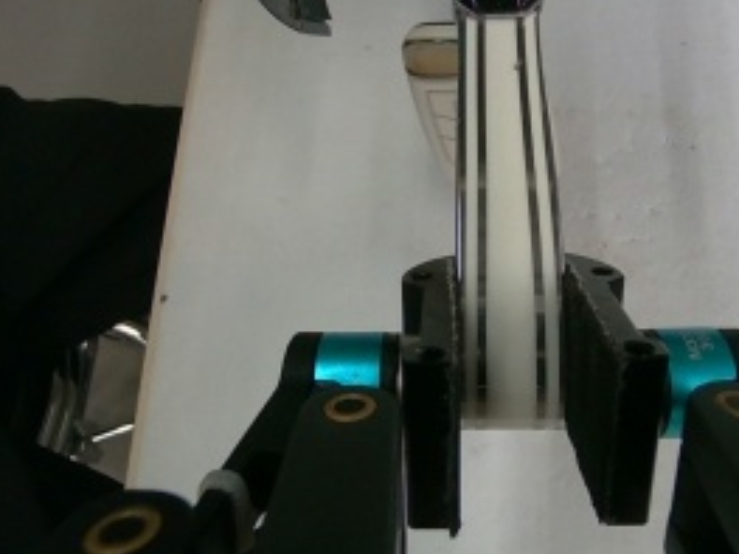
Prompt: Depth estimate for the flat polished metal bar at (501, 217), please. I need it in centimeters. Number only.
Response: 9.8

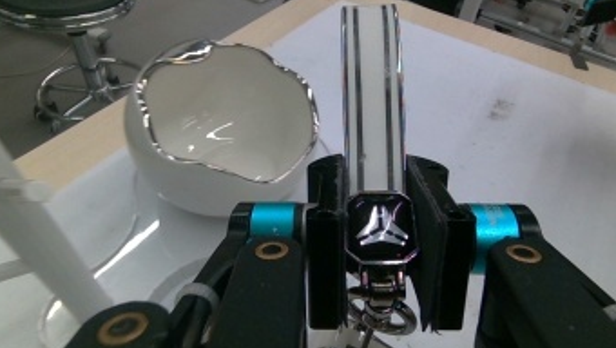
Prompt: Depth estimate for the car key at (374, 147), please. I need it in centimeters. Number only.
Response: 9.2

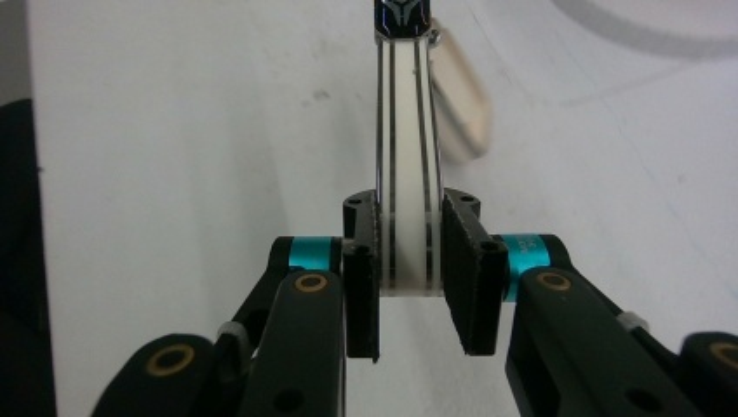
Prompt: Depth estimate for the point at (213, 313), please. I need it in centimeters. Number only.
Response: 17.7

